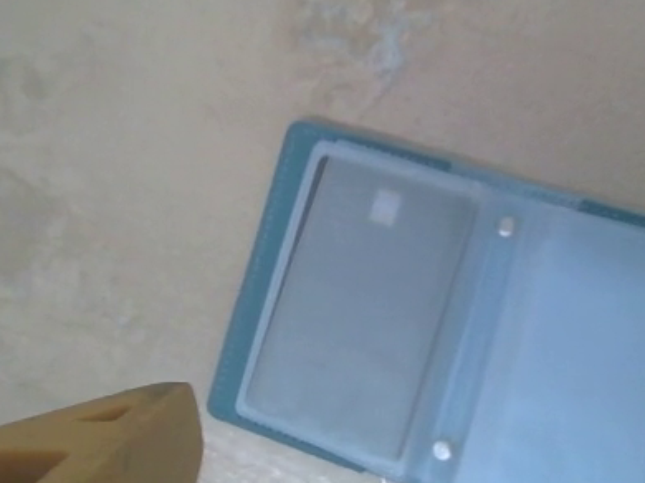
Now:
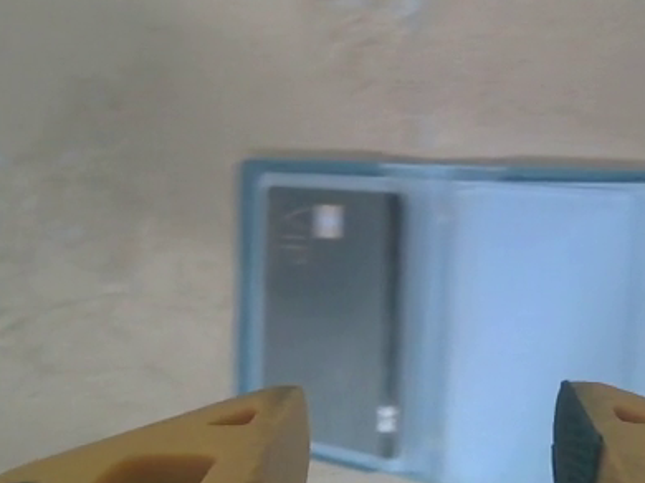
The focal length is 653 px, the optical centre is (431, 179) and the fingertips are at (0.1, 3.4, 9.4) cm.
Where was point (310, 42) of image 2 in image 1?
[281, 73]
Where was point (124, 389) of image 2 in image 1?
out of view
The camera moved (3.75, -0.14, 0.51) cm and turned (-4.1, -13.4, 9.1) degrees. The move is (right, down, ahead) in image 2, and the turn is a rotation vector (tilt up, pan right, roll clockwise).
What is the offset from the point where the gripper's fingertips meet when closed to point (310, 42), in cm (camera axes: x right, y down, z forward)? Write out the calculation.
In image 1: (281, 73)
Lens distortion: small
With the camera's turn undone = (281, 73) rotated by (4.1, 13.4, -9.1) degrees = (417, 41)
Shift in x = 417 - 310 = 107 px
Pixels from centre = 417 - 431 = -14 px
Depth = (focal length * move right - pixels from centre * move ahead) / shift = (653 * 3.75 - (-14) * 0.51) / 107 = (2448.75 - (-7.14)) / 107 = 2455.89 / 107 = 23.0 cm
Right of the camera = (x - centre x) * depth / focal length = (310 - 431) * 23.0 / 653 = -4.3 cm
Down from the camera = (y - centre y) * depth / focal length = (42 - 179) * 23.0 / 653 = -4.8 cm
From the fingertips = (right, down, depth) - fingertips = (-4.3, -4.8, 23.0) - (0.1, 3.4, 9.4) = (-4.4, -8.2, 13.6) cm
Would closing now pinch that exact spot? no
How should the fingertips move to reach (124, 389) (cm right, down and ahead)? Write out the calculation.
In image 1: out of view, so can't triangulate
Estimated depth: about 27.0 cm
Right of the camera: about -12.8 cm
Down from the camera: about 8.8 cm
From the fingertips = (right, down, depth) - fingertips = (-12.8, 8.8, 27.0) - (0.1, 3.4, 9.4) = (-12.9, 5.4, 17.6) cm
Would closing now pinch that exact spot? no
